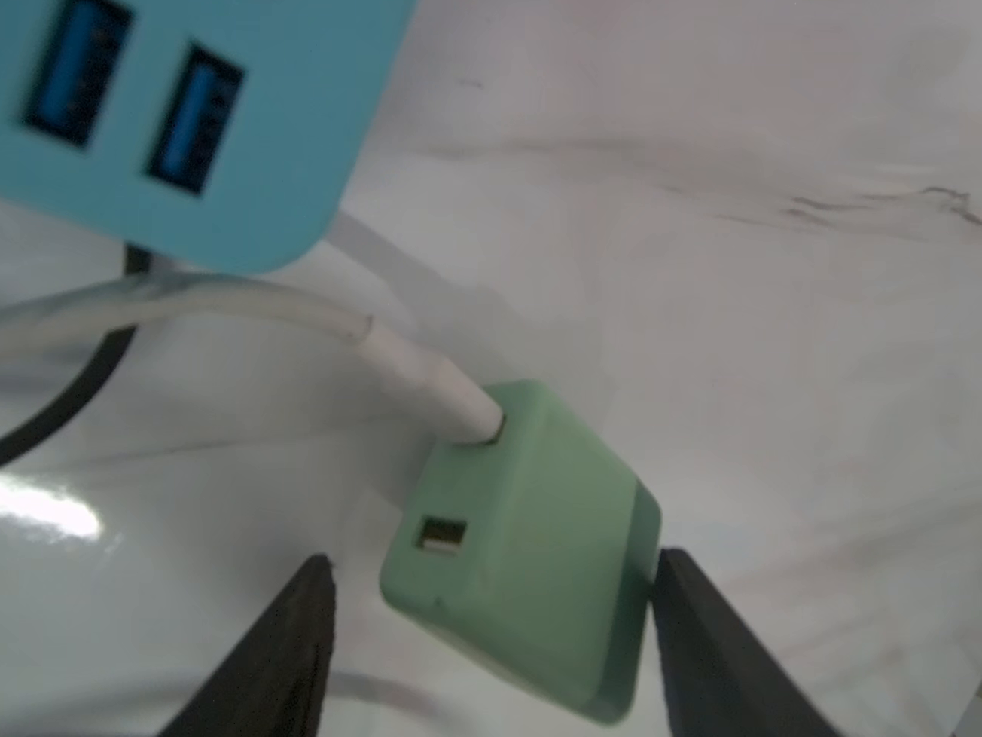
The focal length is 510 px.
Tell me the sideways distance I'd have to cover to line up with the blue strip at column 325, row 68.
Left 17 millimetres

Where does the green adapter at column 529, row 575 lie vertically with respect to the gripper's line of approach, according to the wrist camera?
Up 19 millimetres

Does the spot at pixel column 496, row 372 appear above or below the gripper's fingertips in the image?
Above

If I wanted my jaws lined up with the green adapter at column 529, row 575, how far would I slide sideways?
Right 6 millimetres

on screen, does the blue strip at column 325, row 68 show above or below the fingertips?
Above

